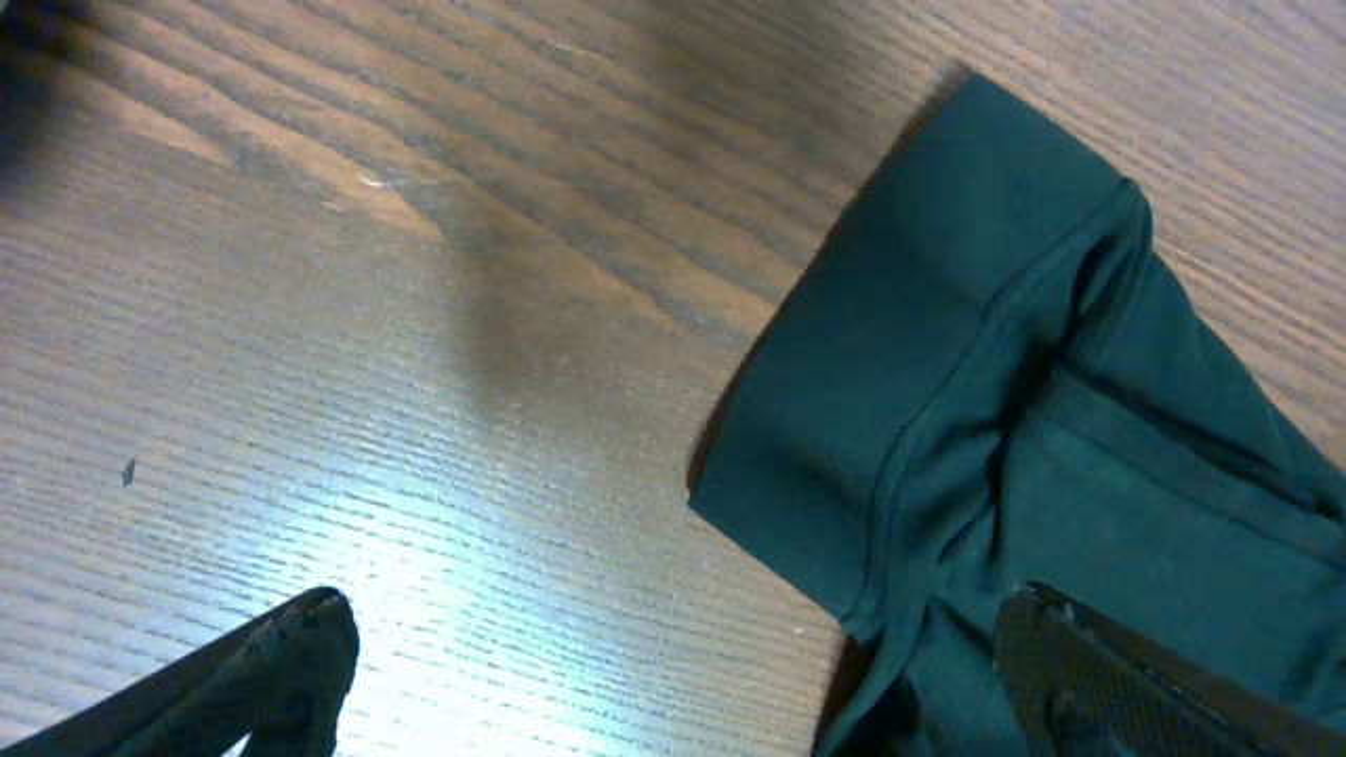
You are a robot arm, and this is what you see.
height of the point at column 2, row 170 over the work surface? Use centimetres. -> 0.0 centimeters
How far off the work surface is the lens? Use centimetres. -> 21.3 centimeters
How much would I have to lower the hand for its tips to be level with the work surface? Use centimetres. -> 12.1 centimeters
